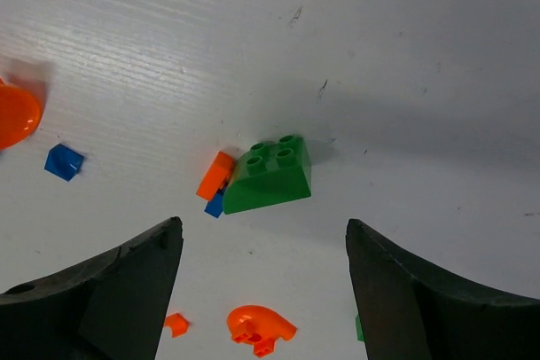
- To slide the green sloped brick at (270, 176) horizontally in the image until it touches the orange disc, which way does the green sloped brick at (270, 176) move, right or left?
a) right
b) left
- b
- Which side of the orange disc would I tap, right or left as seen in the image, to move it closer to the green sloped brick at (270, 176)?
a) right
b) left
- b
- Would it be wrong to say the tiny blue brick at (65, 161) is in the right half of the picture?
a) yes
b) no
- a
